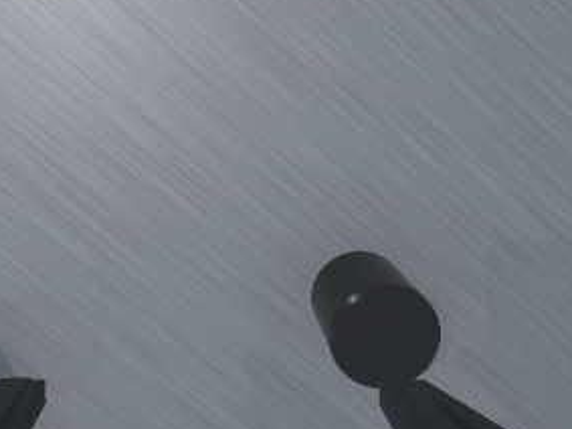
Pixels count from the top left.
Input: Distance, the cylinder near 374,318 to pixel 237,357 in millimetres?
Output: 63 millimeters
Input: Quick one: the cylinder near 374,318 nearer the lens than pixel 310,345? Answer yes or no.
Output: yes
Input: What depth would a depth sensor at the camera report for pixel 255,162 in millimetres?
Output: 223 millimeters
